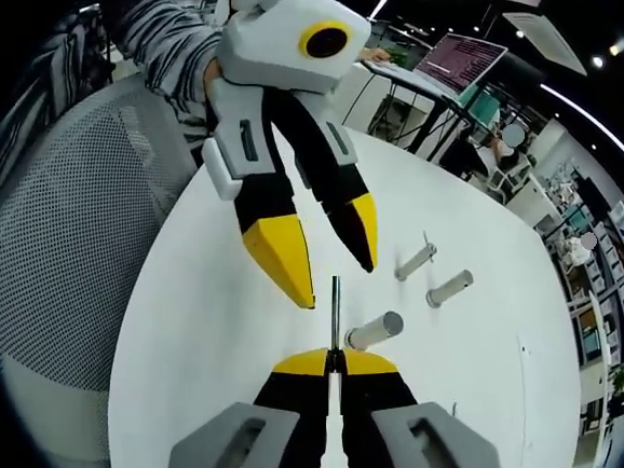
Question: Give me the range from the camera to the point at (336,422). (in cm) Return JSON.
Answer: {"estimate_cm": 14.5}

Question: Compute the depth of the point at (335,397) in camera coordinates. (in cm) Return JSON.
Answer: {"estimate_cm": 15.9}

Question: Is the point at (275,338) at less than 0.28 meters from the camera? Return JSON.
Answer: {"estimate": true}

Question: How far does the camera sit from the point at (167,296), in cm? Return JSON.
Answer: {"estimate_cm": 17.5}

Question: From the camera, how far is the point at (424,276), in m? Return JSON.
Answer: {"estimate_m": 0.275}

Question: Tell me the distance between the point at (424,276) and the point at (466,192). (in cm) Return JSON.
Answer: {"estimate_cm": 38.7}

